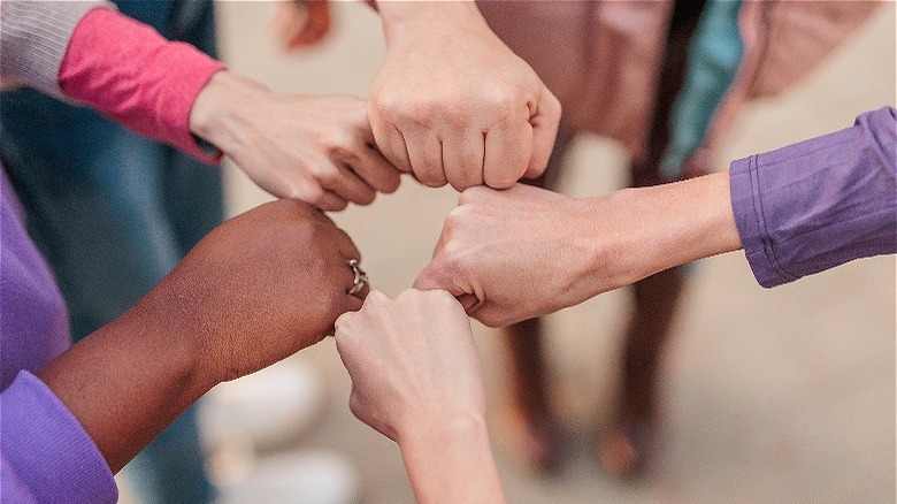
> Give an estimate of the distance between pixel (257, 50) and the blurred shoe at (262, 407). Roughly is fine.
Approx. 3 feet
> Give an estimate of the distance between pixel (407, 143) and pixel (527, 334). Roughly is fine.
Approx. 2 feet
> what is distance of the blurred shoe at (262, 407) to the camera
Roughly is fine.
Approx. 7 feet
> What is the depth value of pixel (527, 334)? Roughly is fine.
Approx. 7 feet
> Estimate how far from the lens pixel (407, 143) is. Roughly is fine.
Approx. 5 feet
